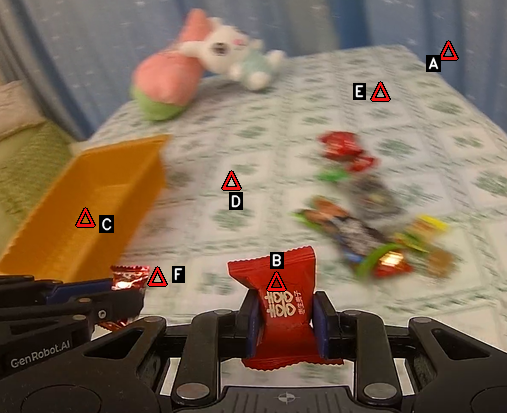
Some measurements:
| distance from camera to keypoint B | 0.140 m |
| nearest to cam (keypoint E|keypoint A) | keypoint E |
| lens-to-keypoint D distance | 0.417 m |
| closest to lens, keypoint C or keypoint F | keypoint F |
